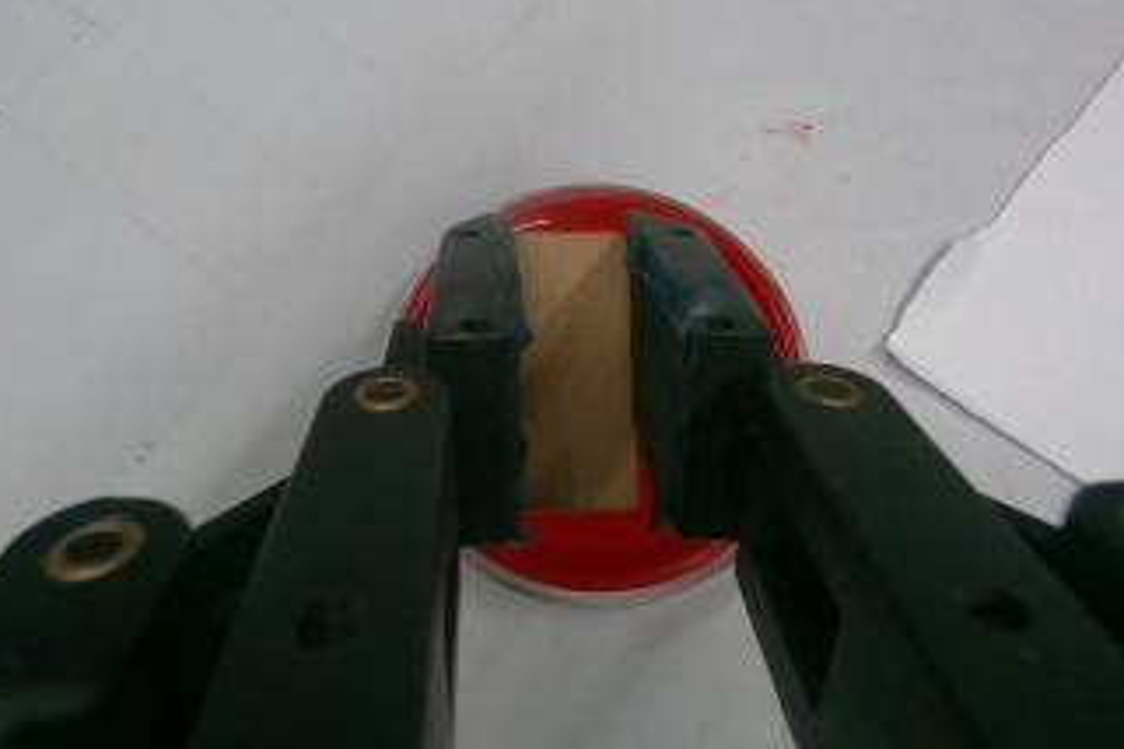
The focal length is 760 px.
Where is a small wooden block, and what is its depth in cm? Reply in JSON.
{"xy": [572, 264], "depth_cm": 10.1}
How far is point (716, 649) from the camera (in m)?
0.14
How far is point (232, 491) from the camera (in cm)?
14.9
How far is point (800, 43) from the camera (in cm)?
17.6
